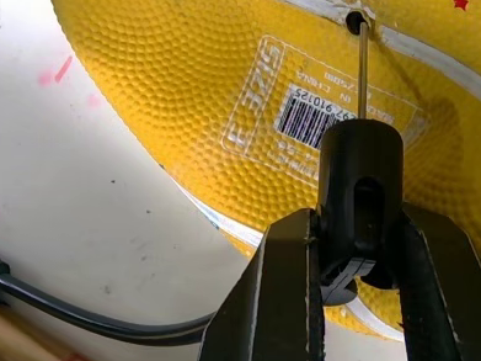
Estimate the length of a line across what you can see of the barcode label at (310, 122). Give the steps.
Actual size ≈ 1.3 cm
Opposite edges: (301, 142), (322, 99)
Size in the image = √((322 - 301)² + (142 - 99)²) = 48 px
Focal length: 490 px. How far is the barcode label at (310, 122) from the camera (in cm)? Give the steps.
Depth = focal length × actual size / size in the image = 490 × 1.3 / 48 = 13.3 cm
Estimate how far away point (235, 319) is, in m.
0.069
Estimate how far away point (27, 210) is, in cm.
24.5
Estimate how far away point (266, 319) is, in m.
0.067
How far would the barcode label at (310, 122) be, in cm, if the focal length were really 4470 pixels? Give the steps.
Depth = focal length × actual size / size in the image = 4470 × 1.3 / 48 = 121.1 cm
